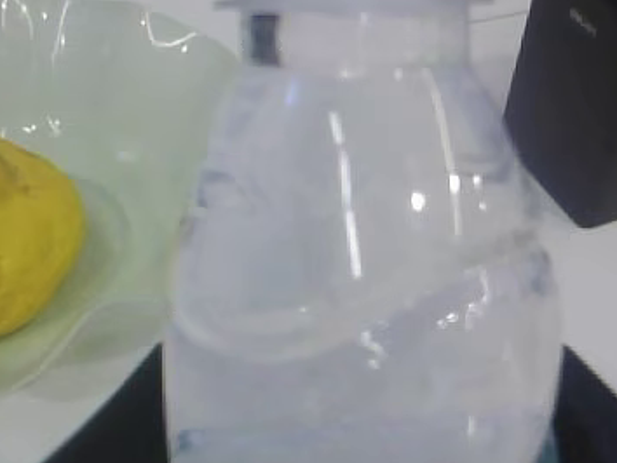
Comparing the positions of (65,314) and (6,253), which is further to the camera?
(65,314)

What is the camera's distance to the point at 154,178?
1.263ft

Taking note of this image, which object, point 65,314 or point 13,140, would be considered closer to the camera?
point 65,314

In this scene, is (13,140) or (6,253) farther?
(13,140)

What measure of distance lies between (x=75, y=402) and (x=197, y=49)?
0.158m

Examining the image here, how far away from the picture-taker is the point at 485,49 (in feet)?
1.561

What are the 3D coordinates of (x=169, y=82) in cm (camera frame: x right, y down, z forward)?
(-6.2, -6.6, 38.1)

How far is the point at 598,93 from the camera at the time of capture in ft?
1.116

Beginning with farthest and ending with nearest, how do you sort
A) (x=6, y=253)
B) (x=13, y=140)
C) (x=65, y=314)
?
(x=13, y=140) > (x=65, y=314) > (x=6, y=253)

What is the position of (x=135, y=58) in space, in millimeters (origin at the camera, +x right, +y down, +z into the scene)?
(-78, -79, 388)

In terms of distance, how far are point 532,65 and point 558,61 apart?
0.065 feet

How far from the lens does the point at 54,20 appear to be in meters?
0.393

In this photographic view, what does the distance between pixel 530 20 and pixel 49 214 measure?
8.59 inches

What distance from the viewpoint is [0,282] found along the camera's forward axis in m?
0.295

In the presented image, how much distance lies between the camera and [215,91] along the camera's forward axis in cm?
36.6

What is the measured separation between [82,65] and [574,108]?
220 millimetres

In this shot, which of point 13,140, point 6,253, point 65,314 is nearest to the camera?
point 6,253

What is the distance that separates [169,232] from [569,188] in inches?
6.92

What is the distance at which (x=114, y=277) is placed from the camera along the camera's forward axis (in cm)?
34.8

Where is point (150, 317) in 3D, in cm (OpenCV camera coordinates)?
(-6.0, 3.3, 33.6)

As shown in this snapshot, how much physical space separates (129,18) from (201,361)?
31.2cm

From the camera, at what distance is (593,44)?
33.6 centimetres

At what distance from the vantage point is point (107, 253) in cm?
35.8
